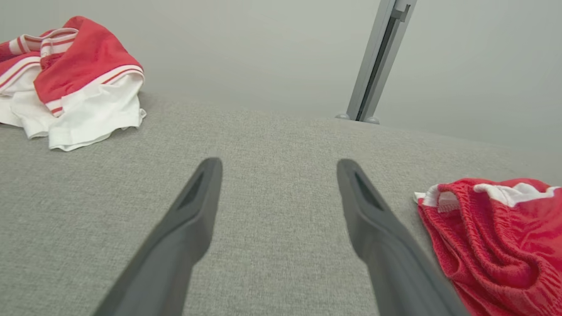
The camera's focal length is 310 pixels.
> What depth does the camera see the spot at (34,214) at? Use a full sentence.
The estimated depth of the spot at (34,214) from the camera is 22.4 centimetres.
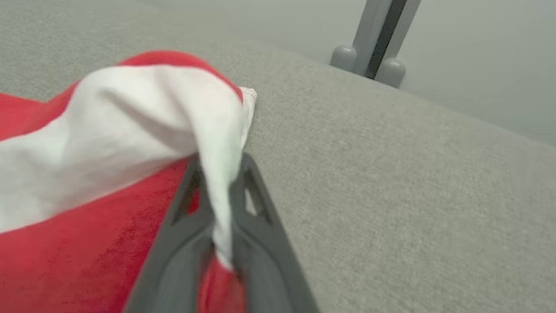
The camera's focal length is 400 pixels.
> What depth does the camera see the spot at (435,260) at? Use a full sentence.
The estimated depth of the spot at (435,260) from the camera is 23.2 centimetres.
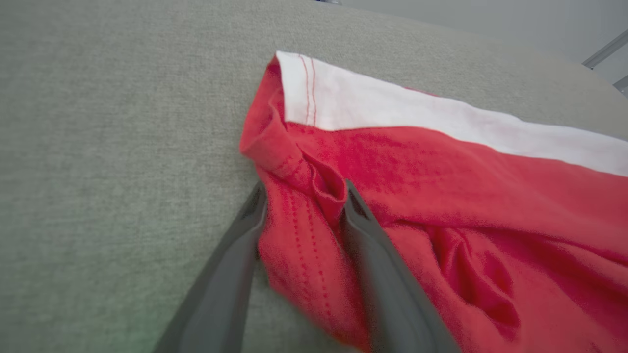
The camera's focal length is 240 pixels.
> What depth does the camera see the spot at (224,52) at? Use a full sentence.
The estimated depth of the spot at (224,52) from the camera is 14.2 centimetres.
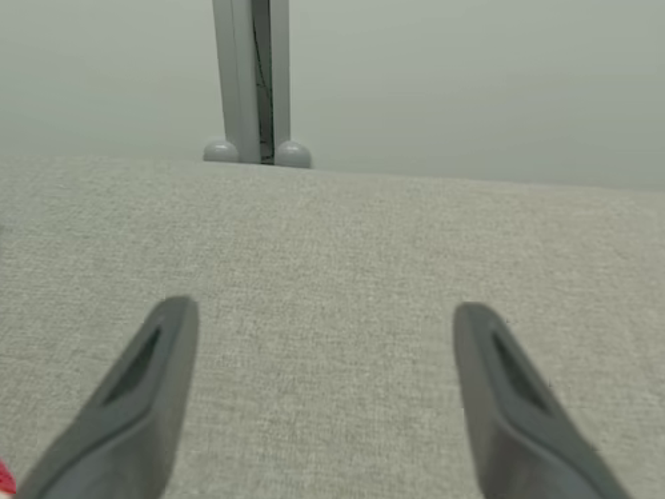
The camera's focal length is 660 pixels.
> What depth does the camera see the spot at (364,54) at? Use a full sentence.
The estimated depth of the spot at (364,54) from the camera is 64.1 centimetres.
